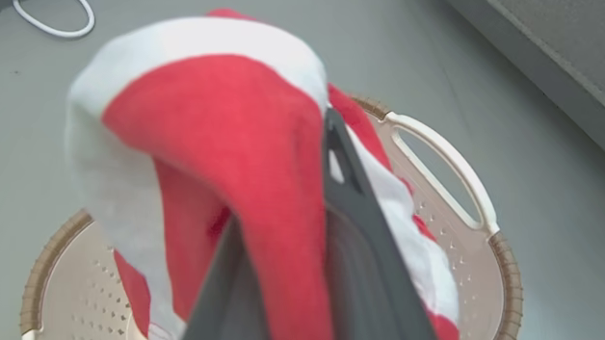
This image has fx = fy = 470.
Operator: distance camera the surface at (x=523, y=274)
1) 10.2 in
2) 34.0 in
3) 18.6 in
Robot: 3)
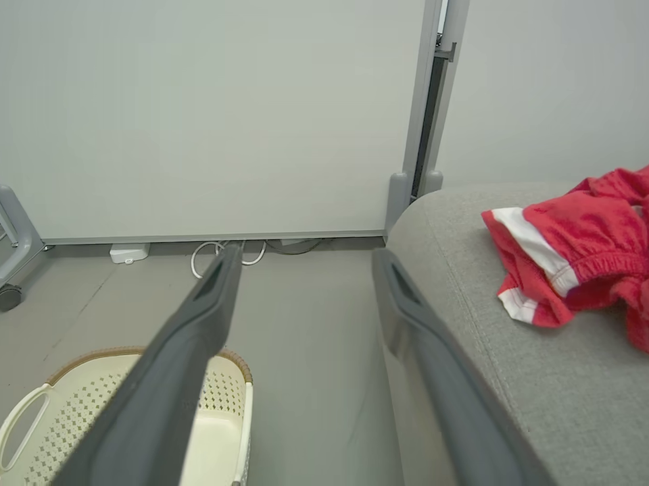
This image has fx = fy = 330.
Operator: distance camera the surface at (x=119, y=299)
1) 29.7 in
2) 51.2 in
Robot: 1)
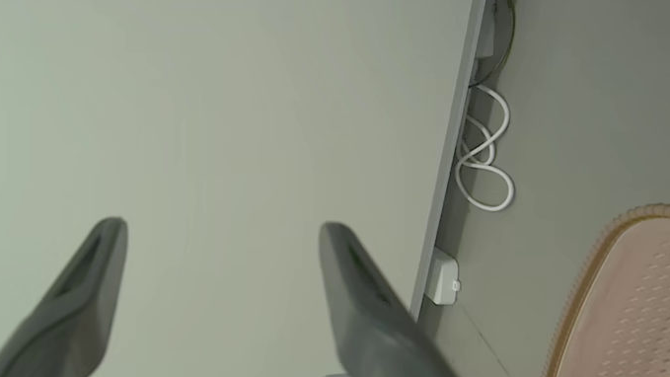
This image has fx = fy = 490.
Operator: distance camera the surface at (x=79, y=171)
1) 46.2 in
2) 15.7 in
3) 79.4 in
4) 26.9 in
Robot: 4)
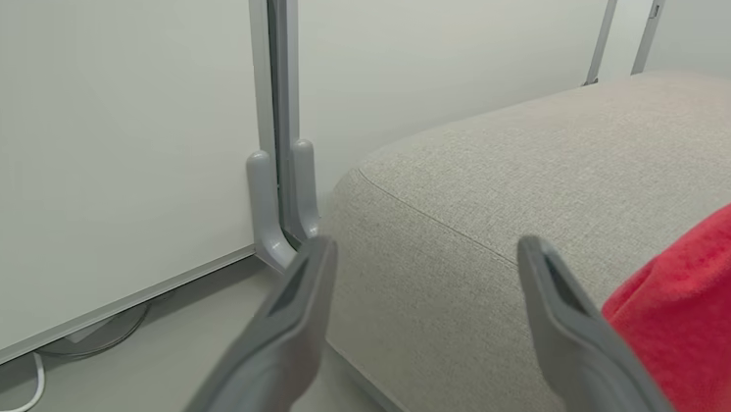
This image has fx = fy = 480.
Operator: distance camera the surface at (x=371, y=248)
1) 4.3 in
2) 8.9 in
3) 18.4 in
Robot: 3)
